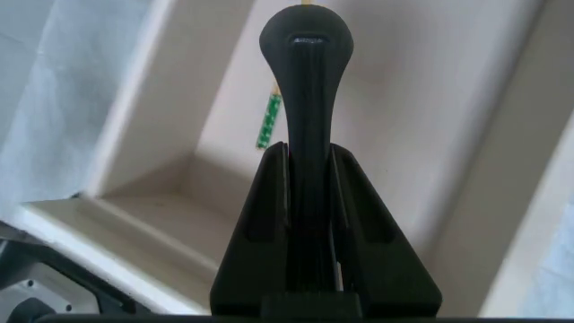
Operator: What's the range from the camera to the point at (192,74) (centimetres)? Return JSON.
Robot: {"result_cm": 33.3}
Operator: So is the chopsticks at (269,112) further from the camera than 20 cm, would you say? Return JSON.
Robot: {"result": true}
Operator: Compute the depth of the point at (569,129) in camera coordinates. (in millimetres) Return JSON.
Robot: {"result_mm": 193}
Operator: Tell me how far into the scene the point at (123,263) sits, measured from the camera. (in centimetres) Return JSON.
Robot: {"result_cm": 22.6}
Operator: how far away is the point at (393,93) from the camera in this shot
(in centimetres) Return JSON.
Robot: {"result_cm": 35.6}
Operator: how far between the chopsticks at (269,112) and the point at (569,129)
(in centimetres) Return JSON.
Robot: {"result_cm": 28.2}
